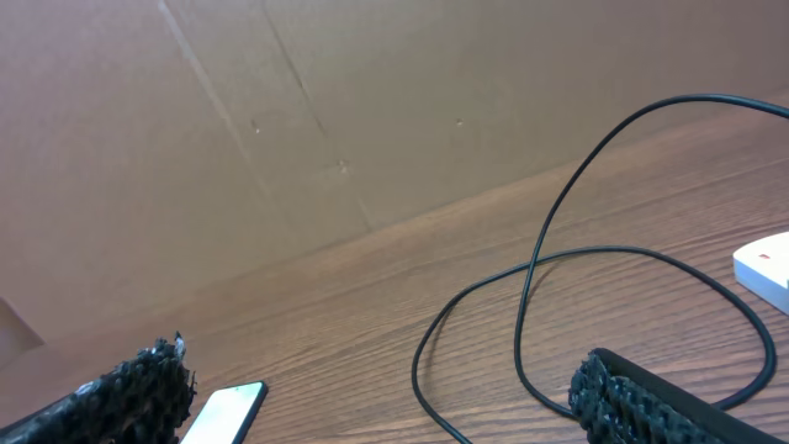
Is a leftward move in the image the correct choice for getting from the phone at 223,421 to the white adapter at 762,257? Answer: no
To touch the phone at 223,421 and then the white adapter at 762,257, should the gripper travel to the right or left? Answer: right
